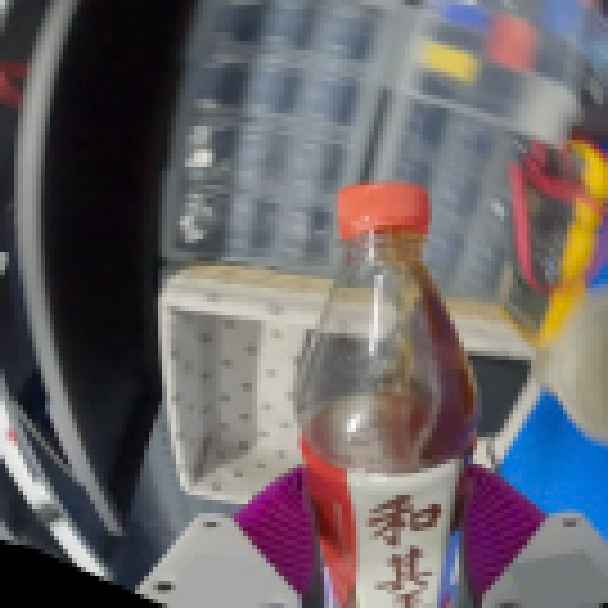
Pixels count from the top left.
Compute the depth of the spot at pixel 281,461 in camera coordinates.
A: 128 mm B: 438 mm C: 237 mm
B
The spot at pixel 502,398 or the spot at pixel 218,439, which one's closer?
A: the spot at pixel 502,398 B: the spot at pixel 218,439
A
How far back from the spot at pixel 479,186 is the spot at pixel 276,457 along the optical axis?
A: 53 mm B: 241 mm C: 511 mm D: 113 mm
D
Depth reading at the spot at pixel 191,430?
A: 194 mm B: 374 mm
B
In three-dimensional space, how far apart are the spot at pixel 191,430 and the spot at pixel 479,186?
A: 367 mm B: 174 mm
A
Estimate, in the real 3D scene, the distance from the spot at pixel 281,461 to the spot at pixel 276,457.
8 mm
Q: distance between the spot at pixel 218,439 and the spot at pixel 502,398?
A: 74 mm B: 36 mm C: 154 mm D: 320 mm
D
